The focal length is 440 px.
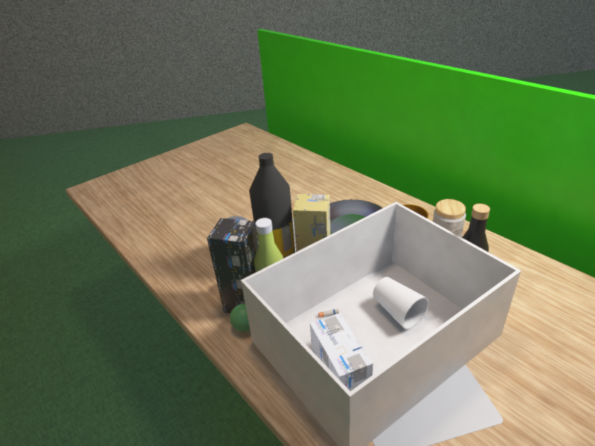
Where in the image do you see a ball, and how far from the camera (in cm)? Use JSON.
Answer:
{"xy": [239, 318], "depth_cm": 89.1}

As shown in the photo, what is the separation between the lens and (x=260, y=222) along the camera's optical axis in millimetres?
844

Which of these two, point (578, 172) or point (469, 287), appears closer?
point (469, 287)

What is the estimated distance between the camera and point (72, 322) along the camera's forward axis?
6.483ft

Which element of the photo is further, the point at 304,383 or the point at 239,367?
the point at 239,367

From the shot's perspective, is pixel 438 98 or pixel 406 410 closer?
pixel 406 410

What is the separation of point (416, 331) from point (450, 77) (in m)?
0.698

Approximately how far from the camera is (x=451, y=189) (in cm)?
133.5

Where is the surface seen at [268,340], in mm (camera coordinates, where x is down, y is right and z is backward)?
(215, -54, -808)

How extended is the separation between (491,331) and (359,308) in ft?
0.866

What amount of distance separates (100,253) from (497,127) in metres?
2.056

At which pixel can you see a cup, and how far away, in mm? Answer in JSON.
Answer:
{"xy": [401, 302], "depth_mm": 869}

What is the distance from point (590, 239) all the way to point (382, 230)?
1.753 feet

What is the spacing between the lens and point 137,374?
1725 millimetres

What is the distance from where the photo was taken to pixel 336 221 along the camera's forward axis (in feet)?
4.001

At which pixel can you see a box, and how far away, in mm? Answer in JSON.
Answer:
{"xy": [233, 258], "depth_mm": 866}

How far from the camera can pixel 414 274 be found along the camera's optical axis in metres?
1.019

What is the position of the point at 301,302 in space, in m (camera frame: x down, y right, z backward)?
(0.168, 0.009, -0.931)

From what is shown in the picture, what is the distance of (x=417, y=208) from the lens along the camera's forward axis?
1126mm

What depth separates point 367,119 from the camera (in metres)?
1.479
